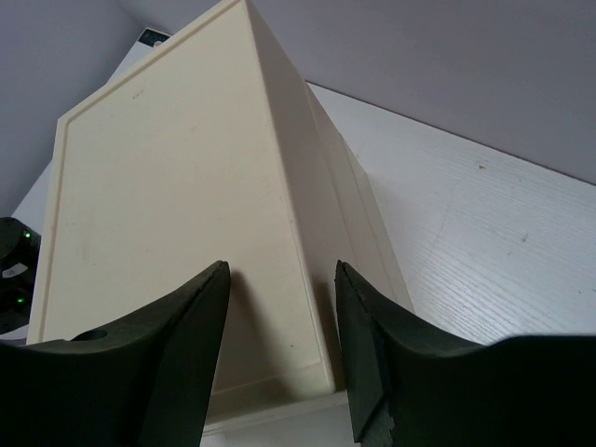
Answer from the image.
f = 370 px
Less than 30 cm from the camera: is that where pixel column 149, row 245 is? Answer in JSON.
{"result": true}
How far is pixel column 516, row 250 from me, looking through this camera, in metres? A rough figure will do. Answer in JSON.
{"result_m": 0.32}
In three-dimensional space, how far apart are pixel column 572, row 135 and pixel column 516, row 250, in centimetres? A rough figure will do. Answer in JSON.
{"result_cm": 10}
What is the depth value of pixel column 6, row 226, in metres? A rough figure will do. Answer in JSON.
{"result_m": 0.37}
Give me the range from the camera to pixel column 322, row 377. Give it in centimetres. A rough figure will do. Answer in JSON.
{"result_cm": 12}
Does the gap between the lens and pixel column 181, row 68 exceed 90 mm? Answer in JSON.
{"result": true}
